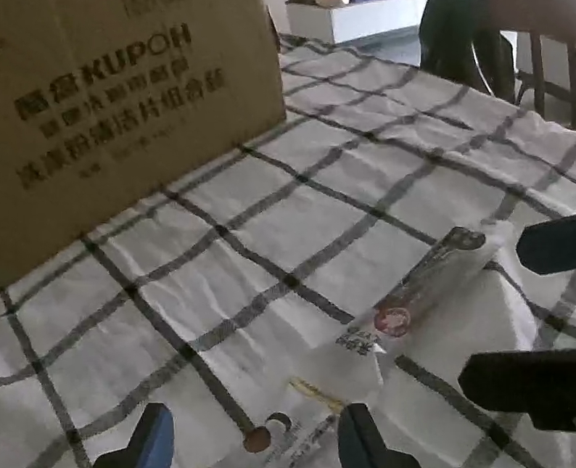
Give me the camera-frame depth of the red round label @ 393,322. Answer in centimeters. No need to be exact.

15 centimeters

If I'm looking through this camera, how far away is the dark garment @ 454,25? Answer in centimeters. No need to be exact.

42 centimeters

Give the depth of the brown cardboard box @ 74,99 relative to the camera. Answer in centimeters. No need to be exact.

20 centimeters

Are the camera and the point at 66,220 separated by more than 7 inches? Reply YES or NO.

YES

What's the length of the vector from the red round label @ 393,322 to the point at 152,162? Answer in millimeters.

171 millimeters

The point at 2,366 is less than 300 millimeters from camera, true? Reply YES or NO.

YES

